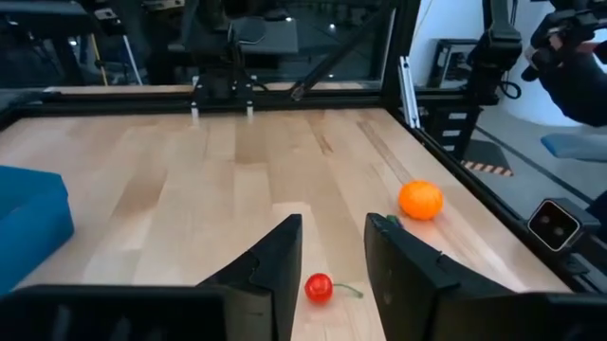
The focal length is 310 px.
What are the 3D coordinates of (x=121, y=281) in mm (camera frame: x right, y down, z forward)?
(-172, 101, 284)

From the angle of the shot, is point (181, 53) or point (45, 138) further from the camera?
point (181, 53)

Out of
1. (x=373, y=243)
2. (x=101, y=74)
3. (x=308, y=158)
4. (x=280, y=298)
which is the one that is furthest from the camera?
(x=101, y=74)

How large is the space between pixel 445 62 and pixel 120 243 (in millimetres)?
3629

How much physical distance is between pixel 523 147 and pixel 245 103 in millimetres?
2629

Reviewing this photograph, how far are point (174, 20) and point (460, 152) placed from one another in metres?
0.706

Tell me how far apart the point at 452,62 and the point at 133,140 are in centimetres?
353.5

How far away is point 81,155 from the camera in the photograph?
464mm

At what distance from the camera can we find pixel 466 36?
10.939ft

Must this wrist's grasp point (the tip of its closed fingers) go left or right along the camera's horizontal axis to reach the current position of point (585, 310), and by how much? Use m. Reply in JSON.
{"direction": "right", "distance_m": 0.022}

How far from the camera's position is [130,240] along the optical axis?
1.077 feet

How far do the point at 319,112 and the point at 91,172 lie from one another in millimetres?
419

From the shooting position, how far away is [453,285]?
5.9cm

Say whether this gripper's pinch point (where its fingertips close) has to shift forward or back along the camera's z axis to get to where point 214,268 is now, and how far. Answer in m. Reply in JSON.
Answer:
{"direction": "forward", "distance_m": 0.193}

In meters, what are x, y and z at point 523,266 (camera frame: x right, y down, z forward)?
(0.232, 0.100, 0.325)

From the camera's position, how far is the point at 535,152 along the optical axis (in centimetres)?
239.1

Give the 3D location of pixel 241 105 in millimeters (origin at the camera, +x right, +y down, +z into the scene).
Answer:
(-131, -137, 618)

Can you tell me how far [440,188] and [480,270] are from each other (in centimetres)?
14.7

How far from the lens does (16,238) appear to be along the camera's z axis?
264 millimetres

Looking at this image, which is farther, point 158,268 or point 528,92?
point 528,92

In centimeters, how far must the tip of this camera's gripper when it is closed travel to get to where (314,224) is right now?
25.7

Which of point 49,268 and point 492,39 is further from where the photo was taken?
point 492,39

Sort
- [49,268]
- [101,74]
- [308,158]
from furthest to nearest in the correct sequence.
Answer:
1. [101,74]
2. [308,158]
3. [49,268]

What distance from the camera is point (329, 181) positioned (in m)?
0.439

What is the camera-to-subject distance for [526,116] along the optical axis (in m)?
2.960

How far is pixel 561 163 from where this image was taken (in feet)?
7.449

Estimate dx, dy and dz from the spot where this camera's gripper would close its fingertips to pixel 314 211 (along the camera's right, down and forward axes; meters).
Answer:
(0.000, 0.028, 0.273)
